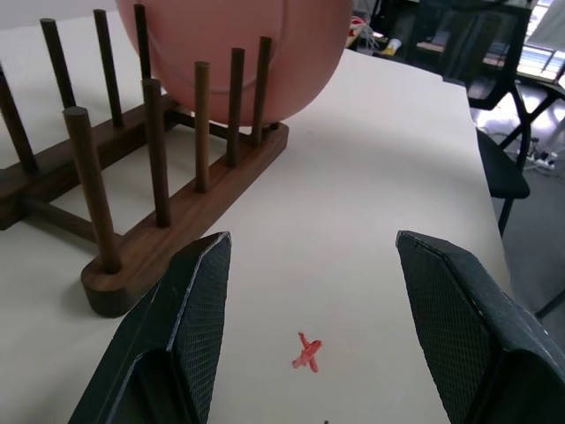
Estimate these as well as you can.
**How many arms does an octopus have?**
Eight arms.

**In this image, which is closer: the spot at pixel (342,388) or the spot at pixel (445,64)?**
Weighing the spot at pixel (342,388) against the spot at pixel (445,64) for camera distance, the nearer is the spot at pixel (342,388).

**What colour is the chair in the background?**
The chair is black.

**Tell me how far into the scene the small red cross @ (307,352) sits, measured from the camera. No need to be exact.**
The z-distance from the camera to the small red cross @ (307,352) is 163 millimetres.

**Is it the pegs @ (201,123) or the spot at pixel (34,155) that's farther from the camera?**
Of the two, the pegs @ (201,123) and the spot at pixel (34,155), the farther is the spot at pixel (34,155).

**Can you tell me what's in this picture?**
A dark wooden rack with upright pegs holds a large pink round item on a pale table, with two black gripper fingers in front and a black chair in the background.

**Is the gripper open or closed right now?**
It's open.

